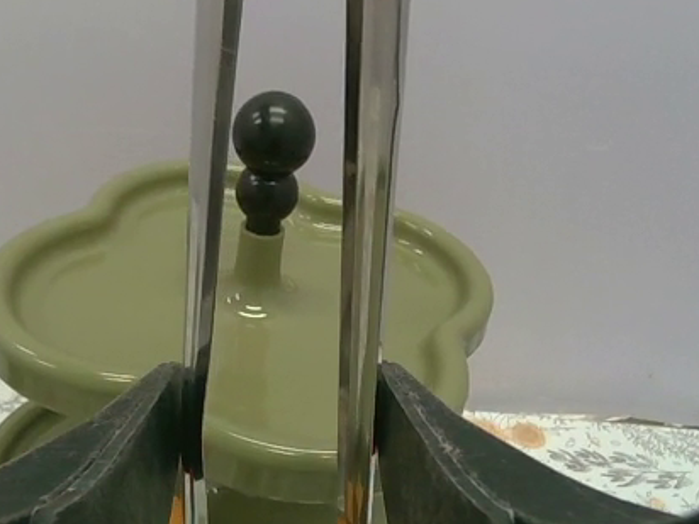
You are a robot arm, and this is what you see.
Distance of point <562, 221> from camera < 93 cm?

Yes.

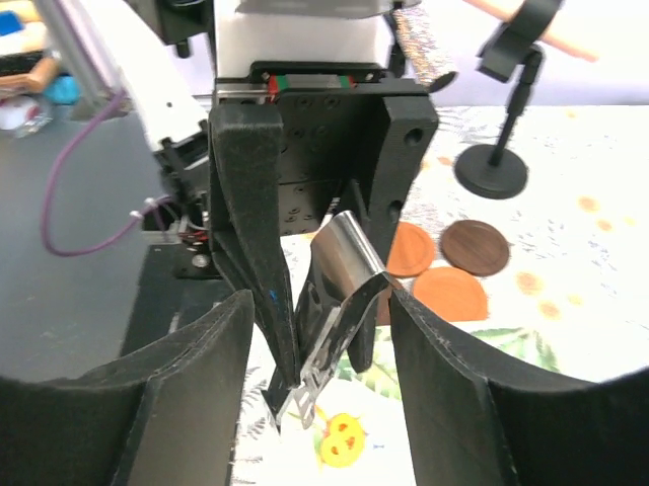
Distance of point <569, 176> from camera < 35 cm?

No.

